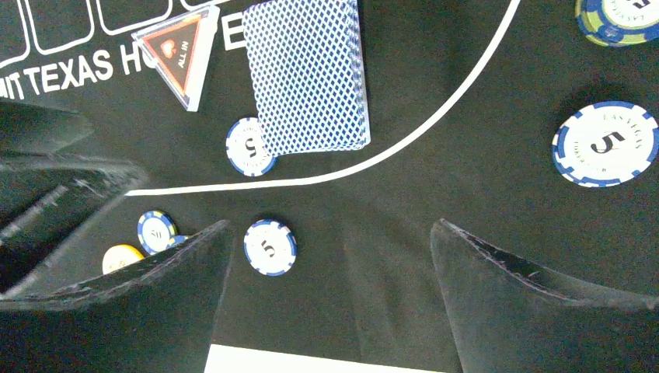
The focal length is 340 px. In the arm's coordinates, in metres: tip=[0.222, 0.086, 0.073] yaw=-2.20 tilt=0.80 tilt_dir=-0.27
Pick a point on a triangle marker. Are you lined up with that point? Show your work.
Triangle marker: pixel (175, 43)
Going straight down, the gripper lands at: (369, 199)
Error right in the picture ~ -0.134 m
Error up in the picture ~ 0.106 m
Picture right, in the arm's axes = (cos(yaw), sin(yaw)) = (cos(-2.20), sin(-2.20)) = (-0.589, -0.808)
Picture up, in the arm's axes = (-sin(yaw), cos(yaw)) = (0.808, -0.589)
Move = error right * picture right + error up * picture up = -0.134 * (-0.589, -0.808) + 0.106 * (0.808, -0.589) = (0.165, 0.046) m
Goal = tip + move = (0.222, 0.086) + (0.165, 0.046) = (0.387, 0.132) m
Distance to move = sqrt(0.165**2 + 0.046**2) = 0.171 m
Lined up (within 0.02 m)? 0.171 >= 0.02, so no
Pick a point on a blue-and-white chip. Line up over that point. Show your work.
Blue-and-white chip: pixel (604, 144)
Going straight down, the gripper lands at: (369, 199)
Error right in the picture ~ 0.118 m
Error up in the picture ~ 0.035 m
Picture right, in the arm's axes = (cos(yaw), sin(yaw)) = (cos(-2.20), sin(-2.20)) = (-0.589, -0.808)
Picture up, in the arm's axes = (-sin(yaw), cos(yaw)) = (0.808, -0.589)
Move = error right * picture right + error up * picture up = 0.118 * (-0.589, -0.808) + 0.035 * (0.808, -0.589) = (-0.041, -0.116) m
Goal = tip + move = (0.222, 0.086) + (-0.041, -0.116) = (0.181, -0.030) m
Distance to move = sqrt((-0.041)**2 + (-0.116)**2) = 0.123 m
Lined up already (within 0.02 m)? 0.123 >= 0.02, so no
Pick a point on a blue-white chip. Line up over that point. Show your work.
Blue-white chip: pixel (270, 246)
Going straight down, the gripper lands at: (369, 199)
Error right in the picture ~ -0.068 m
Error up in the picture ~ -0.036 m
Picture right, in the arm's axes = (cos(yaw), sin(yaw)) = (cos(-2.20), sin(-2.20)) = (-0.589, -0.808)
Picture up, in the arm's axes = (-sin(yaw), cos(yaw)) = (0.808, -0.589)
Move = error right * picture right + error up * picture up = -0.068 * (-0.589, -0.808) + (-0.036) * (0.808, -0.589) = (0.011, 0.076) m
Goal = tip + move = (0.222, 0.086) + (0.011, 0.076) = (0.233, 0.162) m
Distance to move = sqrt(0.011**2 + 0.076**2) = 0.077 m
Lined up already (within 0.02 m)? 0.077 >= 0.02, so no
